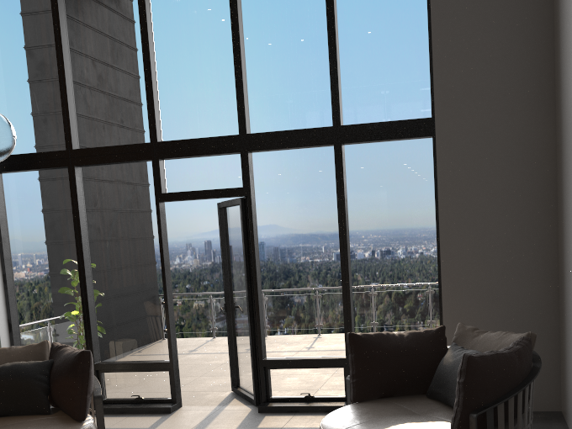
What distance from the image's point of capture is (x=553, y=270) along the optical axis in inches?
234

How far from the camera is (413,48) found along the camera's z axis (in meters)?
6.52

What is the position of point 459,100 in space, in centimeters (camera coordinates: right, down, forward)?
(142, -92, 615)

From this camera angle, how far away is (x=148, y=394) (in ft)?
23.3

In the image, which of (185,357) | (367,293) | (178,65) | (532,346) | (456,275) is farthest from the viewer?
(185,357)

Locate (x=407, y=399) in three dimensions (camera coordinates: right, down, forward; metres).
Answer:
(0.85, 1.29, 5.01)

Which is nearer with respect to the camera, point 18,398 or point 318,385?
point 18,398

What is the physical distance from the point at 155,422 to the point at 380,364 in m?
2.47

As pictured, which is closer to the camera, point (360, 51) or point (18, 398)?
point (18, 398)

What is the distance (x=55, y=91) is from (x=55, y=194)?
0.97m

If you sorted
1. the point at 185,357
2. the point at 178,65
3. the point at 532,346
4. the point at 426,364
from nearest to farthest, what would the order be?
the point at 532,346 < the point at 426,364 < the point at 178,65 < the point at 185,357

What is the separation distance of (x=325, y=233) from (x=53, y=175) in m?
2.74

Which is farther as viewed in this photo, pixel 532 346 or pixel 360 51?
pixel 360 51

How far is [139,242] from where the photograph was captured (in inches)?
282

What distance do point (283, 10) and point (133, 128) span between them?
1749mm

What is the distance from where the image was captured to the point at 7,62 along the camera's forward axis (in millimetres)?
7505

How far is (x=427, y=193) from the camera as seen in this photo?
6470 mm

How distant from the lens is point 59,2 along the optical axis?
7.27 m

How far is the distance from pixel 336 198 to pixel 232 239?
126 centimetres

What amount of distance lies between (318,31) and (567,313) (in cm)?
323

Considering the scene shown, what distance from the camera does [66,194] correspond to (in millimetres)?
7353

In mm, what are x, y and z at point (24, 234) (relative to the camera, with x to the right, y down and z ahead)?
(-2569, 209, 7470)

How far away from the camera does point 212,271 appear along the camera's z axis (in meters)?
25.3
